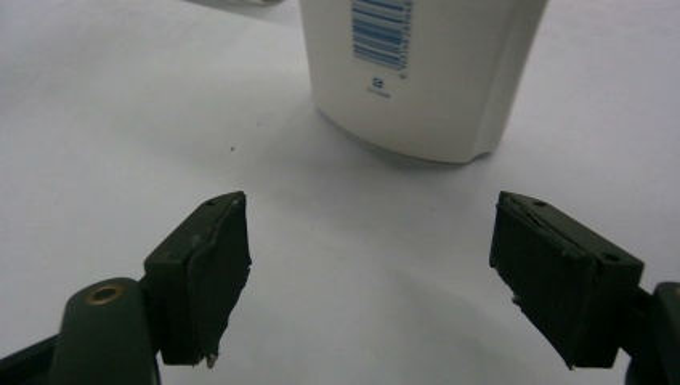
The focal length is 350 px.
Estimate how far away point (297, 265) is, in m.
0.14
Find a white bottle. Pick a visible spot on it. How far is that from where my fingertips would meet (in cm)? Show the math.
Where the fingertips would meet: at (366, 212), depth ≈ 11.2 cm
White bottle: at (416, 60), depth ≈ 12.3 cm
Forward = object depth − fingertip depth = 12.3 − 11.2 = 1.1 cm
Right of the fingertips ≈ 1.8 cm
Down from the fingertips ≈ -5.3 cm
Total distance = √(forward² + right² + down²) = √(1.1² + 1.8² + (-5.3)²) = 5.7 cm
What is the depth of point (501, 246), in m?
0.09
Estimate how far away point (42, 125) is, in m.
0.20
